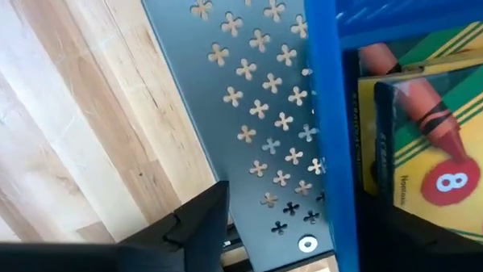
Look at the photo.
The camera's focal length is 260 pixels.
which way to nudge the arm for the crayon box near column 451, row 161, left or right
right
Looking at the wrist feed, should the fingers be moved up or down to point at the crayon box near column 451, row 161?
up
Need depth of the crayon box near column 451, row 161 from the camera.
9.3 cm
